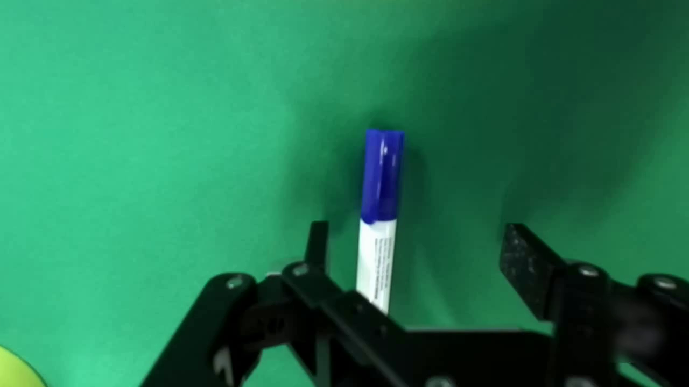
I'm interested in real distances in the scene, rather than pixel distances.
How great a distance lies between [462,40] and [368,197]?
2.91 inches

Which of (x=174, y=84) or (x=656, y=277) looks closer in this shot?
(x=656, y=277)

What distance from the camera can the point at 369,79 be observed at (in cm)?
16.3

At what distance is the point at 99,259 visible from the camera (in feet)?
0.60

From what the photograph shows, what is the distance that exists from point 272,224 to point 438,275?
0.08 metres

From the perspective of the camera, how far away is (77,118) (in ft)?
0.54

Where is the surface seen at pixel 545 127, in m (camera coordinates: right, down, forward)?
(0.085, -0.029, 0.169)

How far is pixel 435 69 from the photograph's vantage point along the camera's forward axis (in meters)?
0.16

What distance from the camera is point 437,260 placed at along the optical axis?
185 mm

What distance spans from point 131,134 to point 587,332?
174 millimetres

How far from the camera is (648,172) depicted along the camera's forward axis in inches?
6.93

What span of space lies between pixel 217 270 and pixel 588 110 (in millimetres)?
178

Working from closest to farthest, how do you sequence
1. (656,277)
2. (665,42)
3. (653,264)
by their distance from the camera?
(656,277) < (665,42) < (653,264)

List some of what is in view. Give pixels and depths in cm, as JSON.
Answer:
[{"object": "marker", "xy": [381, 183], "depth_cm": 16.0}, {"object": "mug", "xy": [16, 371], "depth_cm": 19.1}]

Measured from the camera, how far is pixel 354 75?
16.2cm

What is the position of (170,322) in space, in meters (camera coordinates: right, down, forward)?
(-0.085, 0.061, 0.191)

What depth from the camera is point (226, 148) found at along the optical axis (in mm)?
169

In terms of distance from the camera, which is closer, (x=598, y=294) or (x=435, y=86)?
(x=598, y=294)
